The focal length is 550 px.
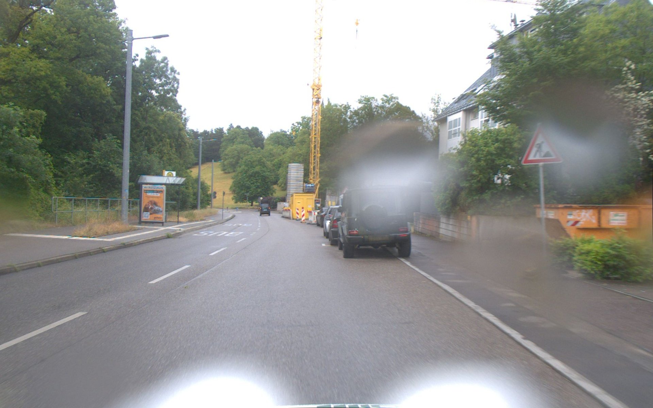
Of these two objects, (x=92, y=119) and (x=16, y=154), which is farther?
(x=92, y=119)

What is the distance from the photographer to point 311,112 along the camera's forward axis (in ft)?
241

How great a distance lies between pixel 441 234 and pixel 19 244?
15.8 m

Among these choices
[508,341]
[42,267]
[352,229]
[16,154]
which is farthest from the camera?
[16,154]

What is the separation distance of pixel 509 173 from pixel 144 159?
3187cm

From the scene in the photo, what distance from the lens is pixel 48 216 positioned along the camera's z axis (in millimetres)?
25940

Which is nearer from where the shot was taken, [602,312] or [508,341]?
[508,341]

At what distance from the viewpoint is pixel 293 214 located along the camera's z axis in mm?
65488

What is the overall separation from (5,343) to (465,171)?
15093 mm

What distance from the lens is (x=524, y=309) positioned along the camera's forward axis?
7849 millimetres

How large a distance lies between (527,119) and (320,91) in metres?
56.4

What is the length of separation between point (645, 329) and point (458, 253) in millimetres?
10101

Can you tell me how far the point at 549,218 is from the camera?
18034 mm

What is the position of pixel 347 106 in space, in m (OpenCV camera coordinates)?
(2.16, -12.38, 75.96)

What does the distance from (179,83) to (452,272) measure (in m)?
43.1

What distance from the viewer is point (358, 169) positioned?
79.7 metres

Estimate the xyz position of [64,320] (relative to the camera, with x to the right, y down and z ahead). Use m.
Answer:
(-3.58, 1.53, 7.36)

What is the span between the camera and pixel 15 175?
23339 mm

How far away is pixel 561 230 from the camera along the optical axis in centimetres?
1568

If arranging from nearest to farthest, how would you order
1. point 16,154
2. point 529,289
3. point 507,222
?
point 529,289
point 507,222
point 16,154

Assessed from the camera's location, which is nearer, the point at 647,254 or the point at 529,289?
the point at 529,289

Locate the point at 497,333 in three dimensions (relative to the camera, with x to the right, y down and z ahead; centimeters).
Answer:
(198, 151, 655)

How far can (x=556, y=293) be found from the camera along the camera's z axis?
30.1ft
